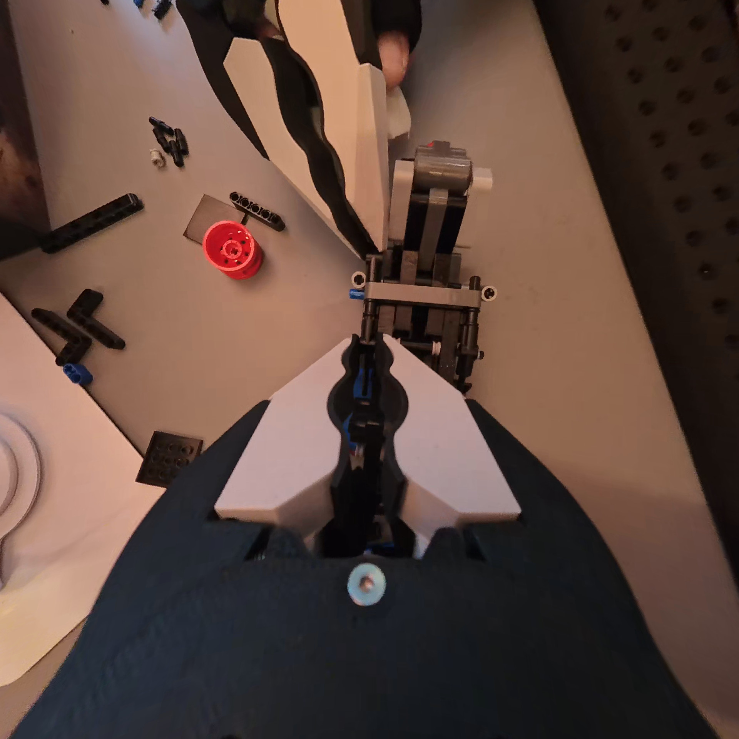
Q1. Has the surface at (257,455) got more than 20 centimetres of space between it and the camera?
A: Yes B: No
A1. B

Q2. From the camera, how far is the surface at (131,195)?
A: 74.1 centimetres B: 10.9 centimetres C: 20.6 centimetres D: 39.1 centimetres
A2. C

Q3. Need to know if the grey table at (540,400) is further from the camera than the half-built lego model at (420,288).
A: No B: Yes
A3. B

